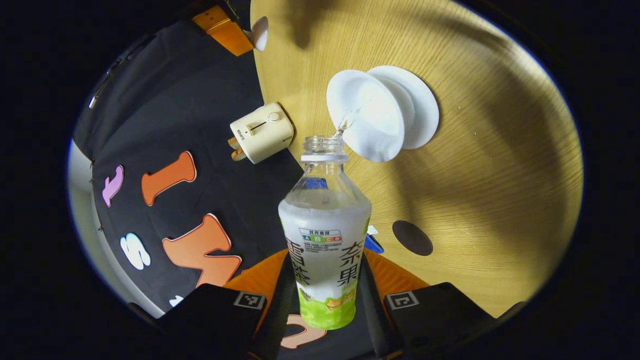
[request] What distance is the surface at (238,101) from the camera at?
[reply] ~0.562 m.
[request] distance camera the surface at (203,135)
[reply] ~0.503 m.
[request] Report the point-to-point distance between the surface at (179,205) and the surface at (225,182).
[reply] ~0.221 m.
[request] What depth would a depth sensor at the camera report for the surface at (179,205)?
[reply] ~0.471 m.
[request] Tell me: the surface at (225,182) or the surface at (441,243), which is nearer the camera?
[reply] The surface at (441,243).
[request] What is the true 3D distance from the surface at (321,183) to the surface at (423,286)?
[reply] ~0.102 m.
